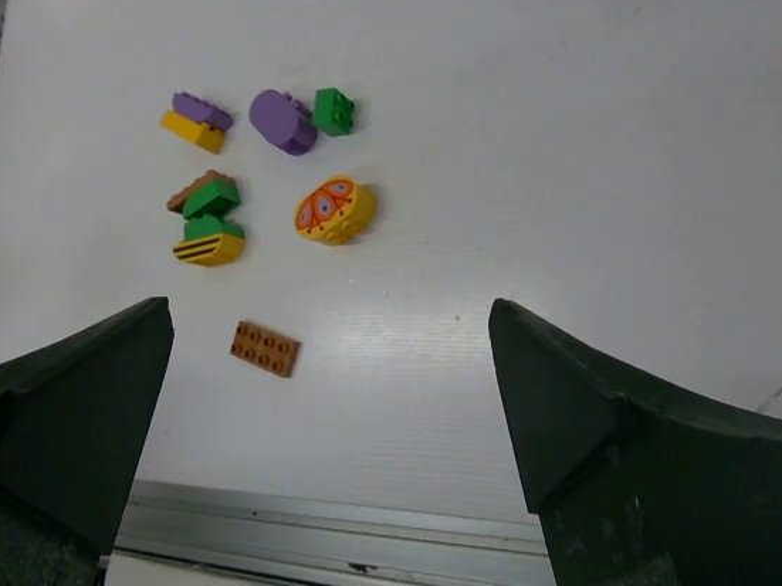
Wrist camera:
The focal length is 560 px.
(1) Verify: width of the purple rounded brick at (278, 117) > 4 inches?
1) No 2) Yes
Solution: 1)
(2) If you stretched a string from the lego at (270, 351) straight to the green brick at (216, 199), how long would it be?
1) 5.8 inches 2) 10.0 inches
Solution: 1)
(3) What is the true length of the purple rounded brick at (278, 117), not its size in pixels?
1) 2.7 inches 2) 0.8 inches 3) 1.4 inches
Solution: 1)
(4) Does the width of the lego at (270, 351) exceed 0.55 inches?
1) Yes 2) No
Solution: 1)
